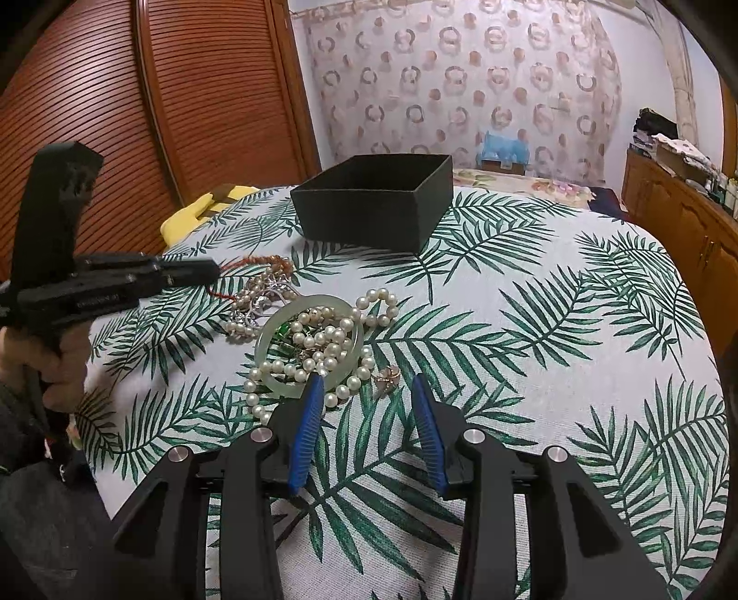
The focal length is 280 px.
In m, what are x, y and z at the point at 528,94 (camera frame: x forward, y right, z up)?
(1.254, 1.083, 1.454)

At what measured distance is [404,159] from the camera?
0.295 metres

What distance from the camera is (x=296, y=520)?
0.330 ft

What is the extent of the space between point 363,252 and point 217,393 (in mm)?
168

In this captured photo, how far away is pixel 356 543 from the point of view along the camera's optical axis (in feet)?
0.298

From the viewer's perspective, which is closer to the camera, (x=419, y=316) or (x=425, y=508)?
(x=425, y=508)

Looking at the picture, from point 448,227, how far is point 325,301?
15.2 centimetres

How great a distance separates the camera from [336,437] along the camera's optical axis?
131mm

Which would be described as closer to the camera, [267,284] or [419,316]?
[419,316]

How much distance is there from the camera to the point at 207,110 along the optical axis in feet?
2.402

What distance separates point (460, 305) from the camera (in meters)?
0.183

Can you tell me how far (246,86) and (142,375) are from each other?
1248mm

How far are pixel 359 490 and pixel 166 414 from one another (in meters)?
0.141

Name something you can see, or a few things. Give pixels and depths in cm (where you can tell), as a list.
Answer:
- black open box [376, 206]: 21.9 cm
- pale green bangle [307, 344]
- little gold trinket [386, 375]: 14.7 cm
- green stone [282, 330]: 17.7 cm

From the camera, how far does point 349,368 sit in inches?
5.92

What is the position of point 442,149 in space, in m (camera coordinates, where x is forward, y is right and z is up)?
(1.806, 0.554, 1.192)

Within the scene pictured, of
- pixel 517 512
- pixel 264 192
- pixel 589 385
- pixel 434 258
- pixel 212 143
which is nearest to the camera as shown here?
pixel 517 512

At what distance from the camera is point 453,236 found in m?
0.249
